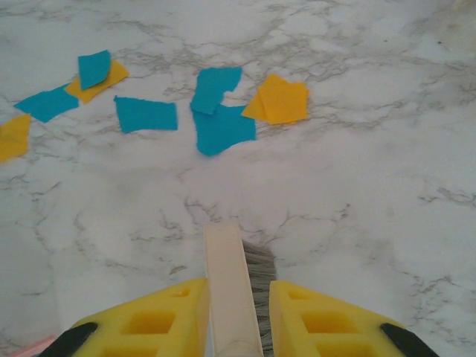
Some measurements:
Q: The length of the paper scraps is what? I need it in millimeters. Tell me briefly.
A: The object referred to as the paper scraps is roughly 64 millimeters long.
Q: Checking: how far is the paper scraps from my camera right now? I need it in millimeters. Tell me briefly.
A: The paper scraps has a depth from the camera of 313 millimeters.
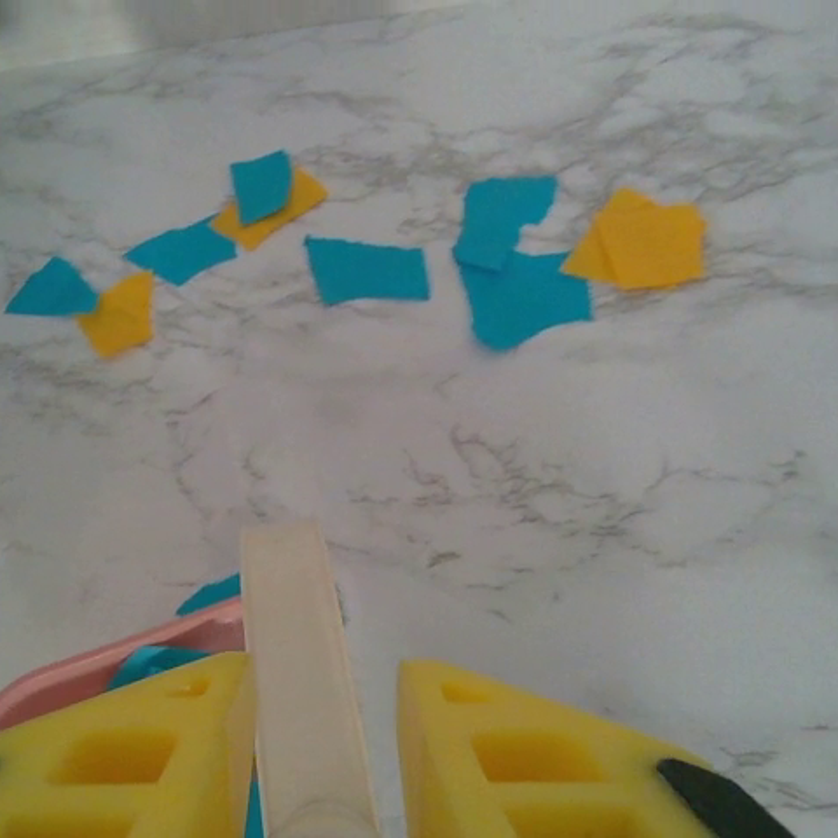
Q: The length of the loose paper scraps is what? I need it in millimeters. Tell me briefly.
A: The object referred to as the loose paper scraps is roughly 63 millimeters long.
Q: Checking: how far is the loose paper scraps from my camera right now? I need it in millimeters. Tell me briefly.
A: The loose paper scraps has a depth from the camera of 381 millimeters.
